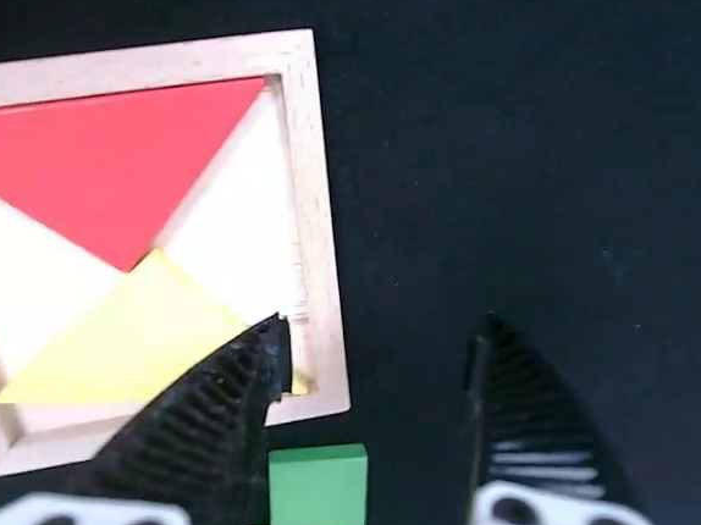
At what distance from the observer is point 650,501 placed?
260 mm

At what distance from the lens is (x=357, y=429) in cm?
21.0

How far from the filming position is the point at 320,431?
207 mm

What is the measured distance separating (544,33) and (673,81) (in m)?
0.05

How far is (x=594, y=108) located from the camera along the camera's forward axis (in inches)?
7.21

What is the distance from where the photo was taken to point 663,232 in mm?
207

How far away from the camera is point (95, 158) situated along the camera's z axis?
0.15 meters

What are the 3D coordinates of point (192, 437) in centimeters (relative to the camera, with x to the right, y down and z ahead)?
(-2.6, 2.9, 9.1)

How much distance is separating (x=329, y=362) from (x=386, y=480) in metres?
0.06

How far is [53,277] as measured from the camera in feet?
0.54

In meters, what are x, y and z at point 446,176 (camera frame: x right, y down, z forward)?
(0.031, -0.028, 0.181)

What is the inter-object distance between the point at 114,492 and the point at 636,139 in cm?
18.7

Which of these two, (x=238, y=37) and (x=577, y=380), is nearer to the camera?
(x=238, y=37)

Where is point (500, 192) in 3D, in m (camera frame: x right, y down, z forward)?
(0.050, -0.023, 0.187)

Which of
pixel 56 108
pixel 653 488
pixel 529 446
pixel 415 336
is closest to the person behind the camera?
pixel 529 446

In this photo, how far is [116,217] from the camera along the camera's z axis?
15.7cm

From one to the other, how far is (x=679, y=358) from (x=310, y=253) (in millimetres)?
161

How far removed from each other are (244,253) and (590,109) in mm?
121

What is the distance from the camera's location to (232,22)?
15.0 cm

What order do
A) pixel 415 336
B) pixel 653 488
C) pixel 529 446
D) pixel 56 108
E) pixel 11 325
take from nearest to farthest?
pixel 529 446 < pixel 56 108 < pixel 11 325 < pixel 415 336 < pixel 653 488

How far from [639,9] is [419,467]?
178mm

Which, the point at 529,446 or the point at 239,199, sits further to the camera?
the point at 239,199

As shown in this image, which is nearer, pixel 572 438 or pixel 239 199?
pixel 572 438
